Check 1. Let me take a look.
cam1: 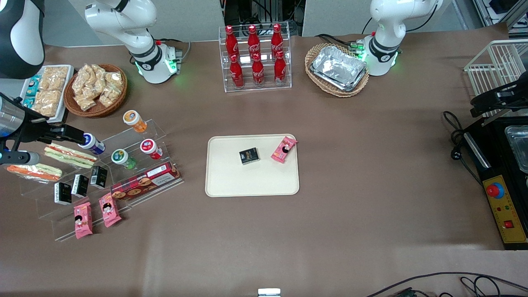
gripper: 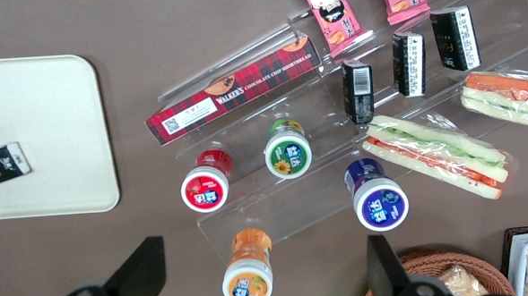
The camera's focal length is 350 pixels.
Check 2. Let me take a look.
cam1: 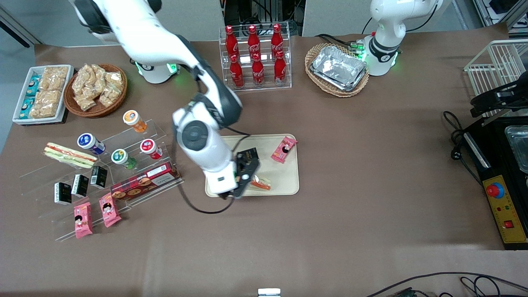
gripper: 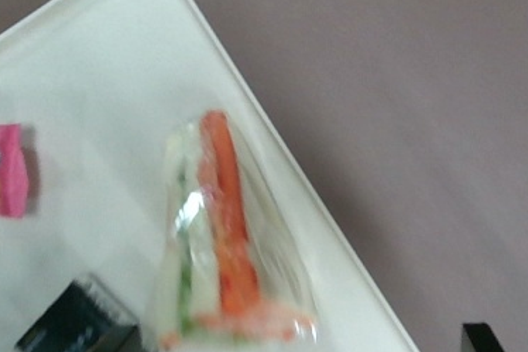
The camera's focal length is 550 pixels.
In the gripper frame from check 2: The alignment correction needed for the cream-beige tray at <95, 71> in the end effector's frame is 15 cm to the left and 7 cm up.
